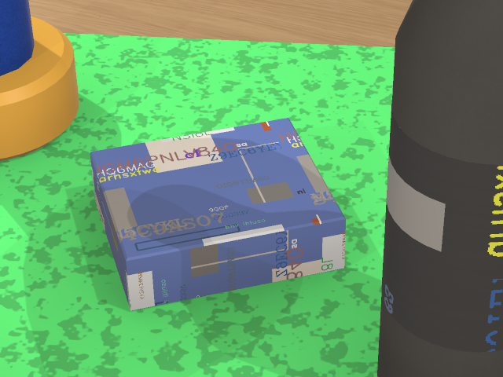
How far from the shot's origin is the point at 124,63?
0.66 m

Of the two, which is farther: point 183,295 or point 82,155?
point 82,155

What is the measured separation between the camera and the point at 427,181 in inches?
15.93

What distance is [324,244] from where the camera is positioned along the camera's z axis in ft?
1.71

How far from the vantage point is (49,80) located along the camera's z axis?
59.0 cm

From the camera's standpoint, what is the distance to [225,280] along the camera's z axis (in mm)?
518

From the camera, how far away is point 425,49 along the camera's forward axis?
1.264 feet

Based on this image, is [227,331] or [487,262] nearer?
[487,262]

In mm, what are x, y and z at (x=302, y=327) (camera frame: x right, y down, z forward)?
(19, 53, 505)

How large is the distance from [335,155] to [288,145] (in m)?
0.04

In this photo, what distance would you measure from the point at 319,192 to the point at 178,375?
0.10 metres

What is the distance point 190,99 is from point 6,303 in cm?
16.0

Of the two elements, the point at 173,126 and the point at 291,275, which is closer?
the point at 291,275

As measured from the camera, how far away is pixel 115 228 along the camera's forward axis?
51.4cm

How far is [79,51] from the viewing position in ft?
2.21

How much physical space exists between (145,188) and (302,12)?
0.677 ft

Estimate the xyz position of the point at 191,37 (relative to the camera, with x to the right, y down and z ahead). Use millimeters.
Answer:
(-31, -78, 685)
